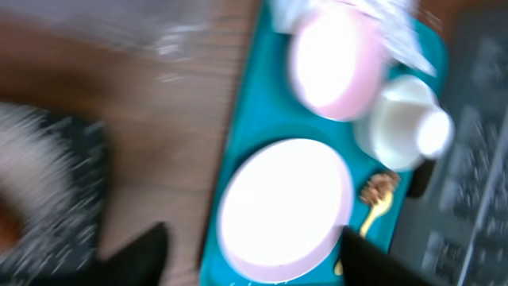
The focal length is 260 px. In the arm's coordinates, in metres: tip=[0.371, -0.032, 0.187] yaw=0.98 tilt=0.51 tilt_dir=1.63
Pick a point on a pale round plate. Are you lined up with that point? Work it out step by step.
Pale round plate: at (286, 207)
Where the gripper would land: (177, 148)
Offset right in the image ≈ 0.133 m
Offset up in the image ≈ -0.084 m
Image right, in the arm's axes = (cos(yaw), sin(yaw)) = (cos(0.98), sin(0.98)) = (0.557, 0.830)
Image up, in the arm's axes = (-sin(yaw), cos(yaw)) = (-0.830, 0.557)
Move = offset right × image right + offset up × image up = 0.133 × (0.557, 0.830) + (-0.084) × (-0.830, 0.557) = (0.144, 0.064) m
Goal = tip + move = (0.371, -0.032) + (0.144, 0.064) = (0.515, 0.032) m
Length of the move = √(0.144² + 0.064²) = 0.158 m
Lined up (within 0.02 m)? 0.158 ≥ 0.02, so no
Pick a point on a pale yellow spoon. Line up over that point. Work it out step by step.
Pale yellow spoon: at (379, 209)
Where the gripper would land: (177, 148)
Offset right in the image ≈ 0.295 m
Offset up in the image ≈ -0.110 m
Image right, in the arm's axes = (cos(yaw), sin(yaw)) = (cos(0.98), sin(0.98)) = (0.557, 0.830)
Image up, in the arm's axes = (-sin(yaw), cos(yaw)) = (-0.830, 0.557)
Move = offset right × image right + offset up × image up = 0.295 × (0.557, 0.830) + (-0.110) × (-0.830, 0.557) = (0.256, 0.184) m
Goal = tip + move = (0.371, -0.032) + (0.256, 0.184) = (0.627, 0.152) m
Length of the move = √(0.256² + 0.184²) = 0.315 m
Lined up already (within 0.02 m)? 0.315 ≥ 0.02, so no
